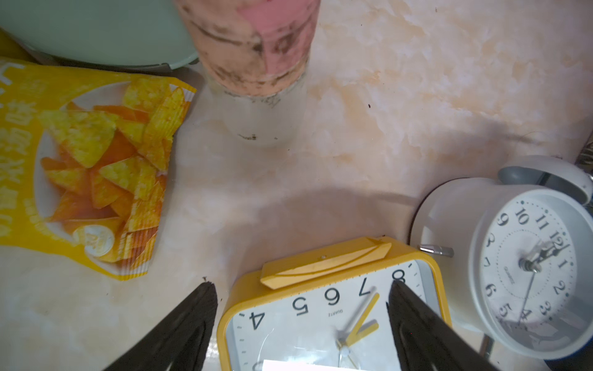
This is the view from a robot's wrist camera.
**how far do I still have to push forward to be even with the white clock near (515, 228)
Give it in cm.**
4.5 cm forward.

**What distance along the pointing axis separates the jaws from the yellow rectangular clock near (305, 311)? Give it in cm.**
2.4 cm in the pointing direction.

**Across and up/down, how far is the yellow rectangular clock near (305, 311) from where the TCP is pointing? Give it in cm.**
The move is 0.5 cm to the right and 5.0 cm down.

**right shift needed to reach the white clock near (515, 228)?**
Yes

